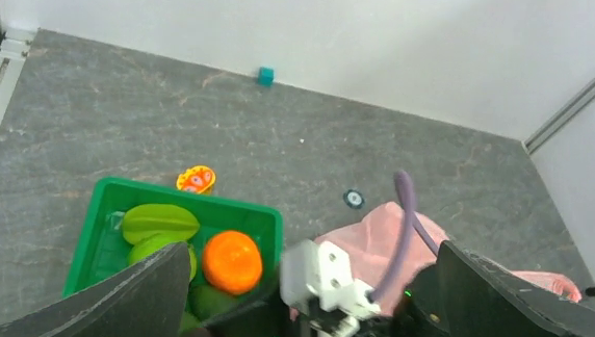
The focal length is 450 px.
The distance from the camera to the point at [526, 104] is 1054 mm.
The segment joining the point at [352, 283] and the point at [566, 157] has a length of 999 mm.
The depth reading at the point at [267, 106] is 870 mm.
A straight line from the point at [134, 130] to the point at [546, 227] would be 858 mm long.
